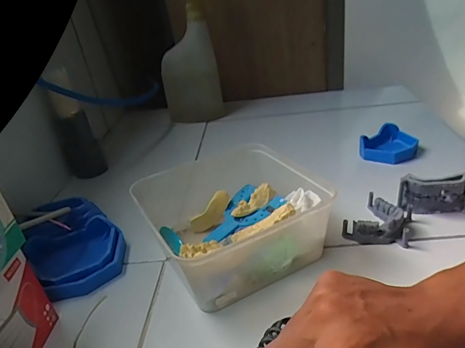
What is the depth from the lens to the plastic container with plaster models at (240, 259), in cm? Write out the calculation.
Edges: (174, 269), (333, 190)
Real size across the view ~ 17.9 cm
Apparent size = sqrt((333 - 174)**2 + (269 - 190)**2) = 178 px
Focal length ~ 390 px
Distance = focal length * real size / apparent size = 390 * 17.9 / 178 = 39.2 cm
